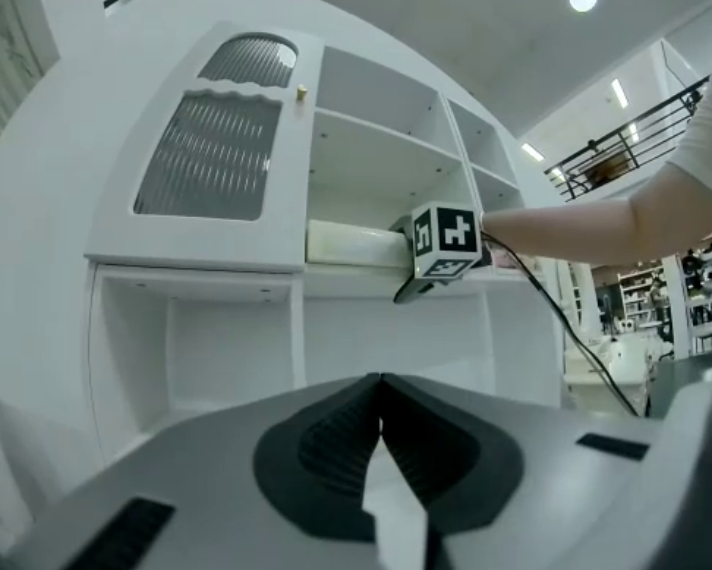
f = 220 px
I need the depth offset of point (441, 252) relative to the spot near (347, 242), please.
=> approximately -8.2 centimetres
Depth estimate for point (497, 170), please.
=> approximately 64.4 centimetres
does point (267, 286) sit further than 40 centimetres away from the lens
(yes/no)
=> no
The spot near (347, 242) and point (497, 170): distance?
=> approximately 71.1 centimetres
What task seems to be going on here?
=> Handling a pale box-like object at a shelf with a gripper
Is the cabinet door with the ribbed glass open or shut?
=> The ribbed glass door is shut.
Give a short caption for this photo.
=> Arm with a marker cube reaching into a white cabinet
